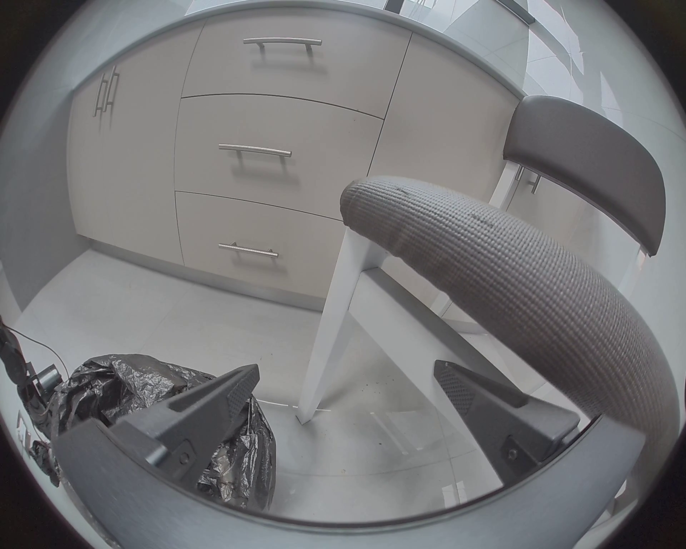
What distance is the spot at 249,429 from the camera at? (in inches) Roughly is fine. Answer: Approx. 5 inches
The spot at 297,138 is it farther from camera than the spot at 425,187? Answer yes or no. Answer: Yes
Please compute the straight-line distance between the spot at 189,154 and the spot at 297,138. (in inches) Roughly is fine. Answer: Approx. 10 inches
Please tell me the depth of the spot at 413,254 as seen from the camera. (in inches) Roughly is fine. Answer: Approx. 3 inches
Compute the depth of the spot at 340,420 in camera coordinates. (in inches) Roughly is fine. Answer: Approx. 14 inches
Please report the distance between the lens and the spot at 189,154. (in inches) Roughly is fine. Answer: Approx. 11 inches
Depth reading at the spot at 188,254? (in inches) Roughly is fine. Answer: Approx. 17 inches
